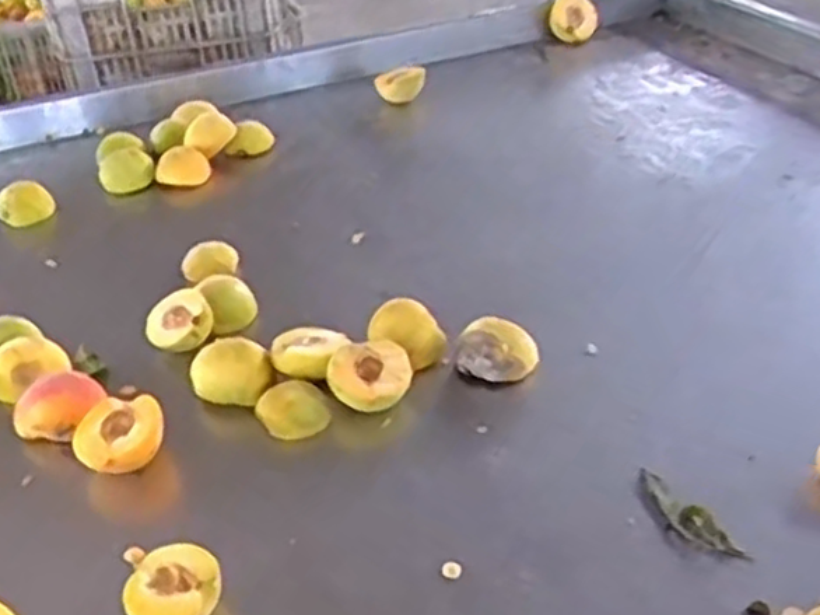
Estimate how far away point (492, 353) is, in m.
0.727
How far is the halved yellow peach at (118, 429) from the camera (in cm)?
69.2
